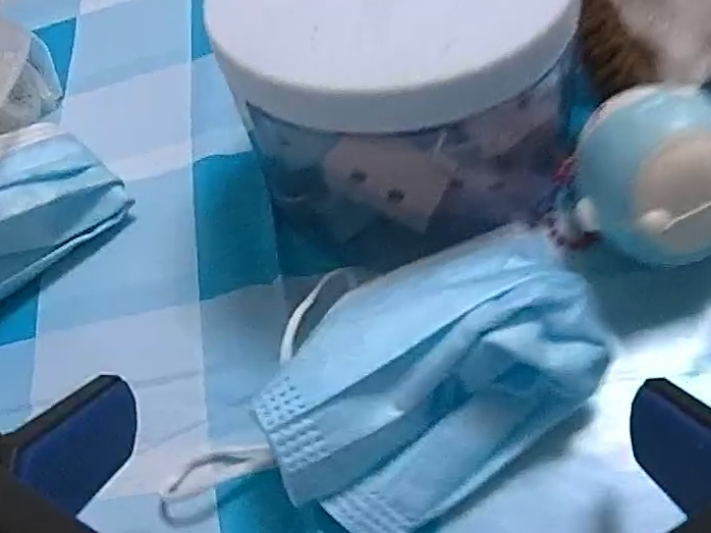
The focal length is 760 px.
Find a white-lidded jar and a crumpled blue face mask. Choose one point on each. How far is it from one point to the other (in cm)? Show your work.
White-lidded jar: pixel (394, 50), depth ≈ 16.5 cm
Crumpled blue face mask: pixel (435, 386), depth ≈ 15.9 cm
Gap across the image ≈ 7.3 cm
Depth gap = 16.5 − 15.9 = 0.6 cm
Straight-line distance = √(gap across the image² + depth gap²) = √(7.3² + 0.6²) = 7.3 cm
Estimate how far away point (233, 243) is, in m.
0.23
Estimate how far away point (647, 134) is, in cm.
17.4
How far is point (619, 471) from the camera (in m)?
0.17
